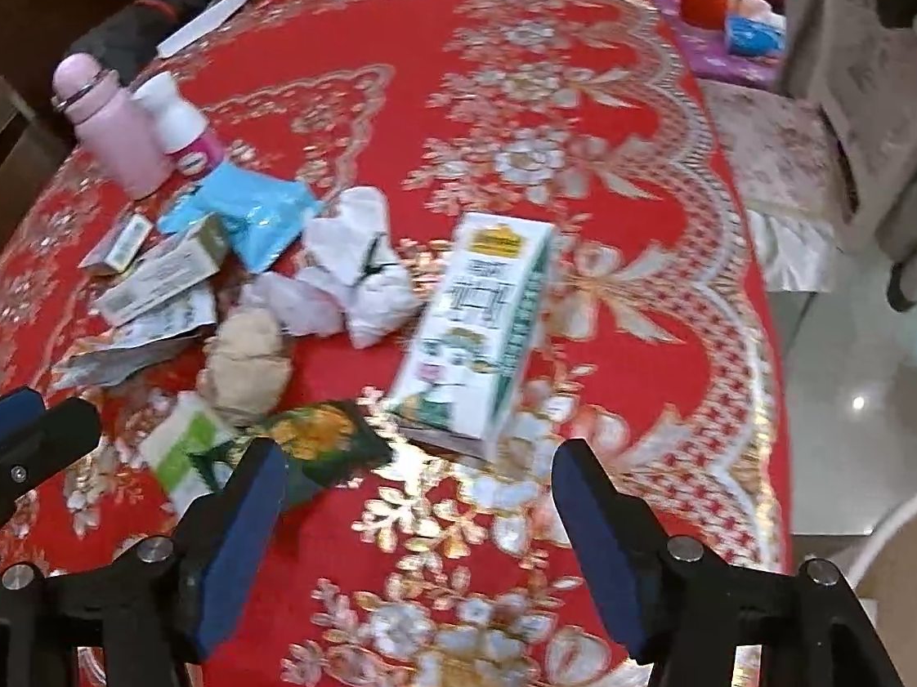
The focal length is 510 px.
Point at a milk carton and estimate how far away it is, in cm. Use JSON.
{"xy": [480, 329], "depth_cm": 22.2}
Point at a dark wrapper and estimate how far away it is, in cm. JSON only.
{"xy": [325, 443], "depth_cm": 23.3}
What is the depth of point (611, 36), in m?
0.40
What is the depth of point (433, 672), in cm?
17.9
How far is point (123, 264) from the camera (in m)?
0.34
